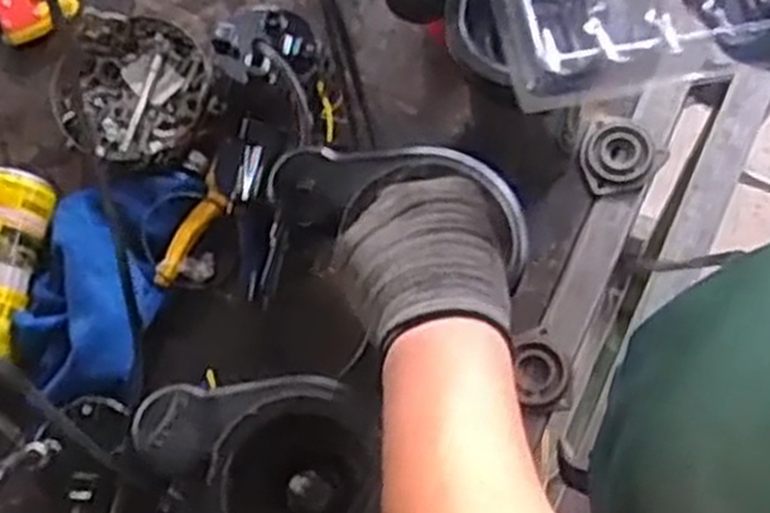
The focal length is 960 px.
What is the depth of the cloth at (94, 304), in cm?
75.6
